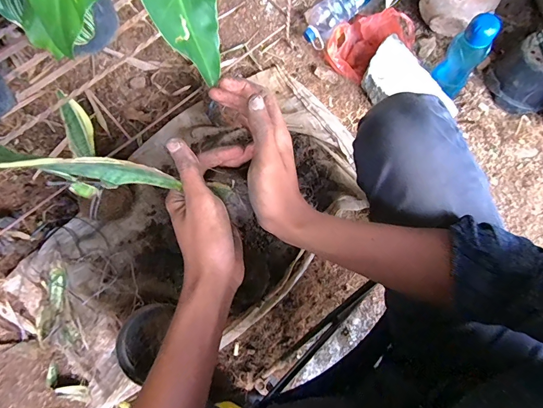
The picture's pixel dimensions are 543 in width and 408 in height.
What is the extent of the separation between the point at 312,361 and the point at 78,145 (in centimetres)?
69.8

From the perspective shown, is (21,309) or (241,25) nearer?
(21,309)

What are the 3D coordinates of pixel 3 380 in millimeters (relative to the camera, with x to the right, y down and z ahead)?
(-563, 370, 780)

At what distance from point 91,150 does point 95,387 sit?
49.3 centimetres

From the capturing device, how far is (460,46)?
27.48 inches

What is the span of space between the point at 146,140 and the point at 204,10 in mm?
556

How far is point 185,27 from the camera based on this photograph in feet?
1.127

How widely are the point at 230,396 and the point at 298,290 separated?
25.1cm

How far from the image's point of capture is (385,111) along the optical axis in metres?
0.392

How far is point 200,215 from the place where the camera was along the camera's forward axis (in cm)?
29.1

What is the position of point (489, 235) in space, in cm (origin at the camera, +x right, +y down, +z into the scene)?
(21.1, 3.0, 33.9)

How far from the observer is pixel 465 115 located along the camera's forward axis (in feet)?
2.789

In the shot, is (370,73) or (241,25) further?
(241,25)

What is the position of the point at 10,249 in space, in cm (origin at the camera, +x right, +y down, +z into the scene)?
(-60.5, 10.3, 84.3)

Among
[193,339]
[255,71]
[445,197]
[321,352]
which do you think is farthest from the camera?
[255,71]

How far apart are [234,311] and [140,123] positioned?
514 millimetres

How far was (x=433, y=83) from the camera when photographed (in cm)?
82.4

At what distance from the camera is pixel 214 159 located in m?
0.318

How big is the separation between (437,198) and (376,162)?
0.075m

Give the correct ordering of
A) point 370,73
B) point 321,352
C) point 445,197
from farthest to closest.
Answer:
1. point 370,73
2. point 321,352
3. point 445,197

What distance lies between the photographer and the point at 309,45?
3.157ft

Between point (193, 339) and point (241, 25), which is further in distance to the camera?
point (241, 25)

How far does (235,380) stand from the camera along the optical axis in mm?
740
